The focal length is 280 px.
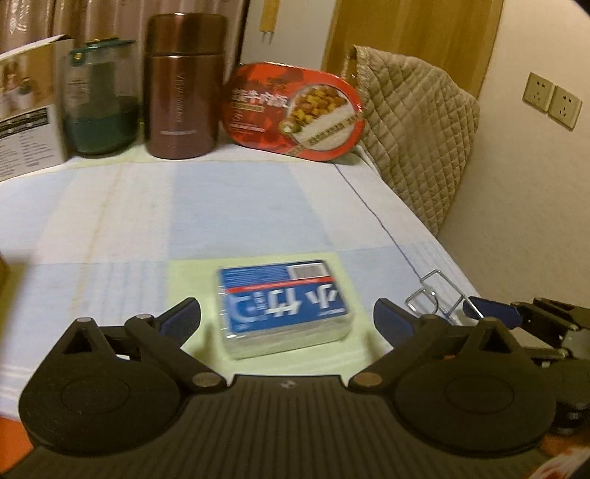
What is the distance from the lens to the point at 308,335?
6.45 inches

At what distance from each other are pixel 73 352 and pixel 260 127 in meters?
0.367

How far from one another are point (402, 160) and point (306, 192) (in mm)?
336

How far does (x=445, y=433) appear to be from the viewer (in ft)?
0.122

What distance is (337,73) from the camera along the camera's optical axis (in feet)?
1.469

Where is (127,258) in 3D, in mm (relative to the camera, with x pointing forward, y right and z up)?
(201, -134, -21)

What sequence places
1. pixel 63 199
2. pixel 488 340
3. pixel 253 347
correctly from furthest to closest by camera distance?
pixel 63 199 → pixel 253 347 → pixel 488 340

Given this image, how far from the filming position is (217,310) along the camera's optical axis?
0.608 feet

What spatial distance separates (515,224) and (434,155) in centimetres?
30.4

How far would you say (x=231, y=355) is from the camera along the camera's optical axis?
0.509 ft

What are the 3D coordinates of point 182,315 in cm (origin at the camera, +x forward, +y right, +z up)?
(11.7, -4.9, -3.8)

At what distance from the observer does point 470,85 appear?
21.47 inches

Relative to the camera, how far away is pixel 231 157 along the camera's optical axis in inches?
14.22

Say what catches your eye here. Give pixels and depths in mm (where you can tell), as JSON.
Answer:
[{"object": "blue label", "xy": [284, 310], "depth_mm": 160}, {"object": "green-lidded glass jar", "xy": [100, 100]}, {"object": "brown thermos", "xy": [183, 85], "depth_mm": 283}, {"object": "checked tablecloth", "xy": [229, 206], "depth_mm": 277}, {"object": "rack", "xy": [435, 291], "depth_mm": 233}, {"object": "red meal tray", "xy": [295, 111], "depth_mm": 361}]

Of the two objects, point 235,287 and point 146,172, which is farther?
point 146,172

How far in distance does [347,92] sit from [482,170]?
0.550 m

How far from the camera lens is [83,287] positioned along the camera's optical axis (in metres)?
0.169

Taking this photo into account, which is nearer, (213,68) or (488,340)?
(488,340)
